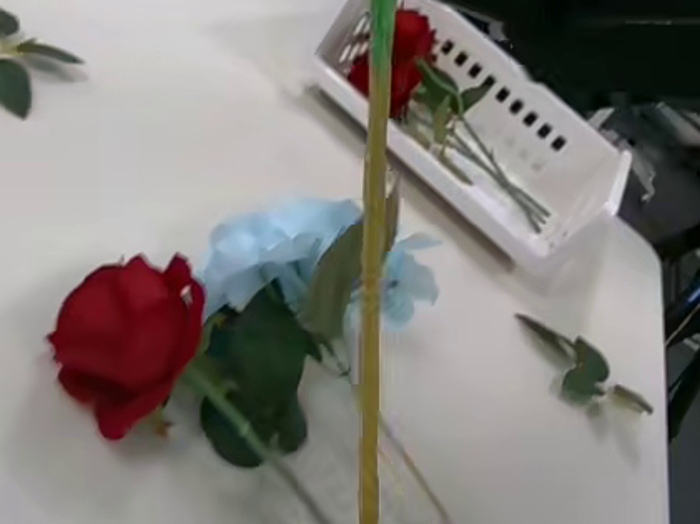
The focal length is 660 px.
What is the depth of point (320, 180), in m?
0.614
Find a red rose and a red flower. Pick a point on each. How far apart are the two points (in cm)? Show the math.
Red rose: at (123, 345), depth ≈ 30.1 cm
Red flower: at (411, 34), depth ≈ 68.8 cm
Offset across the image ≈ 30.1 cm
Depth offset = 68.8 − 30.1 = 38.7 cm
Distance = √(offset across the image² + depth offset²) = √(30.1² + 38.7²) = 49.0 cm
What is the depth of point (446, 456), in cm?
45.2
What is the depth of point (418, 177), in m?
0.729
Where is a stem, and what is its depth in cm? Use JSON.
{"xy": [193, 375], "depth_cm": 34.5}
